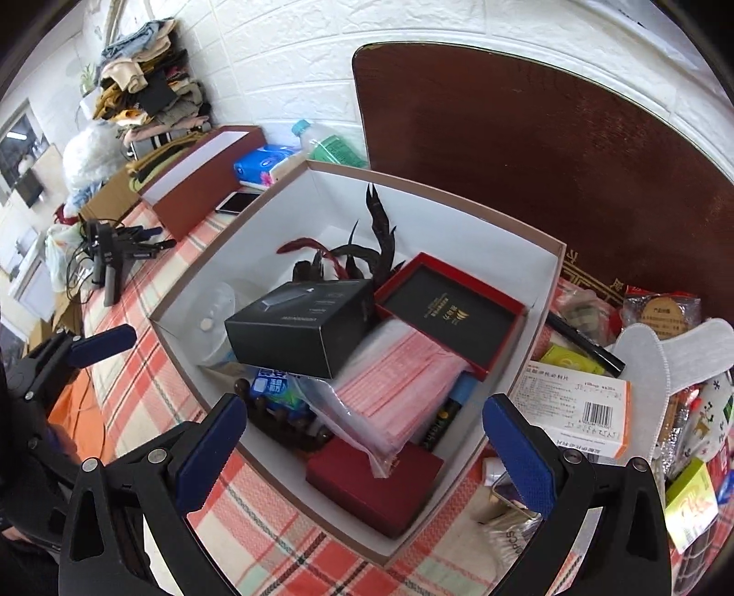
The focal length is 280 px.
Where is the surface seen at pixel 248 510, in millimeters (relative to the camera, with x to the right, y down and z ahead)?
(-121, 206, 222)

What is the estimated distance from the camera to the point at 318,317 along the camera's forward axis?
0.19 meters

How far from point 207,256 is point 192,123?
0.56 m

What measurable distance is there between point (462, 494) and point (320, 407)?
0.511ft

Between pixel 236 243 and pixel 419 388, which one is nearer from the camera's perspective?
pixel 419 388

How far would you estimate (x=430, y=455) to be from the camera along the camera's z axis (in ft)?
0.62

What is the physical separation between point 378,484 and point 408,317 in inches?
6.52

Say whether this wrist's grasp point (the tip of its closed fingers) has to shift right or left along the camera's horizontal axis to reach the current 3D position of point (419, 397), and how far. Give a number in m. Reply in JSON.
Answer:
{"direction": "right", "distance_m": 0.038}

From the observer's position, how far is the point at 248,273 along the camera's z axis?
313mm

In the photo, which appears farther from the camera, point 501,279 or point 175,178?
point 175,178

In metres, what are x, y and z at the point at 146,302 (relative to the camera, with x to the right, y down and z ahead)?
(-0.405, -0.019, 0.408)

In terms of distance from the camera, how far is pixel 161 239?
51.0 centimetres

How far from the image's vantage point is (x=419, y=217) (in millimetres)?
277

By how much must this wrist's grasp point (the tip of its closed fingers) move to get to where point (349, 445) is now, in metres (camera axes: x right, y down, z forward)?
(-0.012, 0.057, 0.054)

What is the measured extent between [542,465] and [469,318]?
222 mm

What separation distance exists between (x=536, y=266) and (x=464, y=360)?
0.351 feet

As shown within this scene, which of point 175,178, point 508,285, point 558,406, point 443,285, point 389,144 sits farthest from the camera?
point 175,178

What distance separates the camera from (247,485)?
0.24 meters

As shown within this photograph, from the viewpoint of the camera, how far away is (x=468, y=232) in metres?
0.25

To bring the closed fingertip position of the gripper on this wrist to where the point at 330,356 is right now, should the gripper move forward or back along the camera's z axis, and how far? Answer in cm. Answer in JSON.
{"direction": "forward", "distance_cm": 6.3}

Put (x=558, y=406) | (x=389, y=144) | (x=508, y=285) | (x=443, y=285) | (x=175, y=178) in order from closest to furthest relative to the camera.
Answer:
(x=558, y=406) → (x=508, y=285) → (x=443, y=285) → (x=389, y=144) → (x=175, y=178)

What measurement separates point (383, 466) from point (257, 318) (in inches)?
5.60

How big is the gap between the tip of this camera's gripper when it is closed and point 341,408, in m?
0.07

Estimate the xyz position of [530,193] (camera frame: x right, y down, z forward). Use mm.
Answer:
(187, -135, 261)

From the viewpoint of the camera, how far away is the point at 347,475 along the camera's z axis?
0.542ft

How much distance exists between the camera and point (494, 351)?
0.25 metres
